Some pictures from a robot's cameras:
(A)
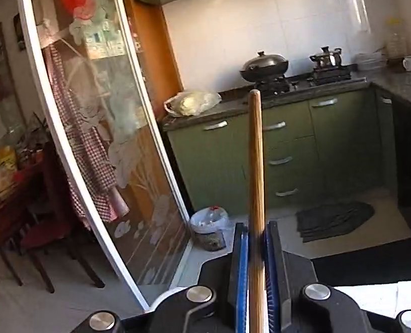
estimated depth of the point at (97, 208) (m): 1.19
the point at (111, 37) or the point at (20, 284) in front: point at (111, 37)
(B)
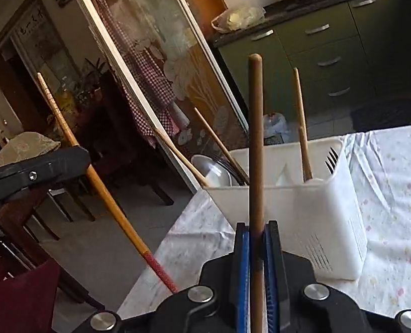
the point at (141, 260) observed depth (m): 1.79
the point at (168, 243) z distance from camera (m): 0.54
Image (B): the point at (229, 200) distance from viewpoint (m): 0.31
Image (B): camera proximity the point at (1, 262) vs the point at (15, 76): point at (1, 262)
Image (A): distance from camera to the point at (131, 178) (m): 1.51
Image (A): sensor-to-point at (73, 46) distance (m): 1.19
